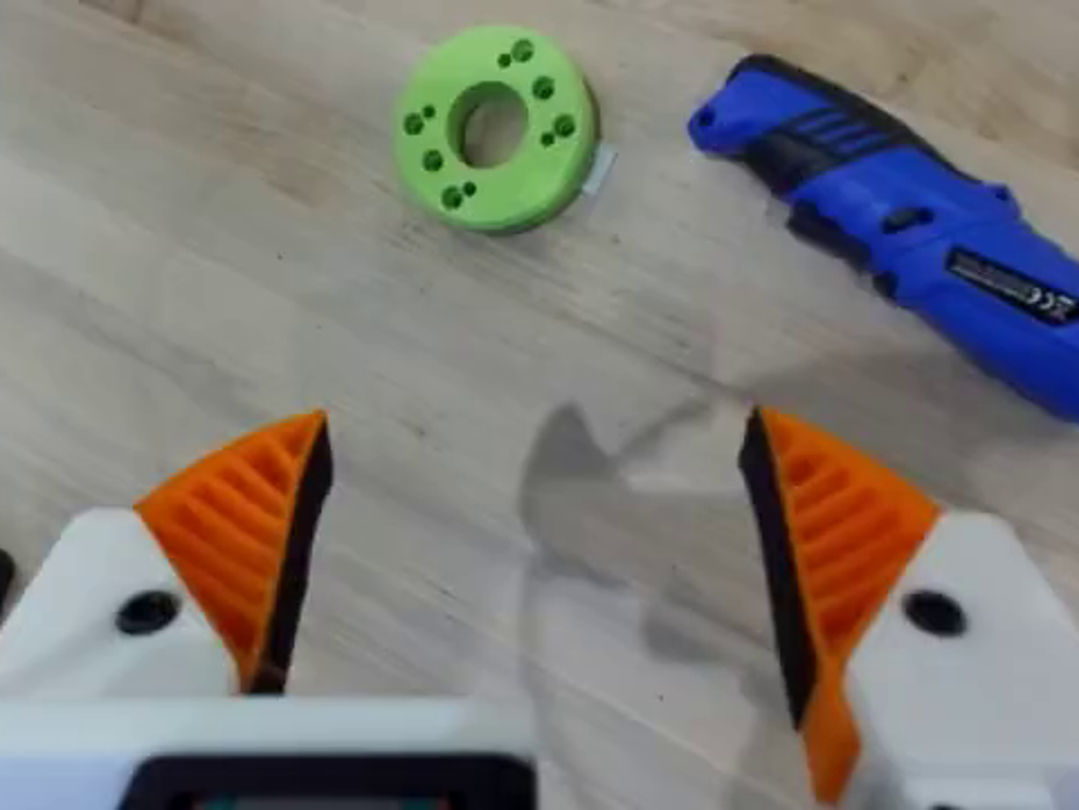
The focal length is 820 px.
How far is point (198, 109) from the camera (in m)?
0.42
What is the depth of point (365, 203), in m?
0.39
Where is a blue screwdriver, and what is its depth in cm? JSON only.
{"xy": [949, 250], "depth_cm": 29.3}
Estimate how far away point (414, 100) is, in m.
0.36
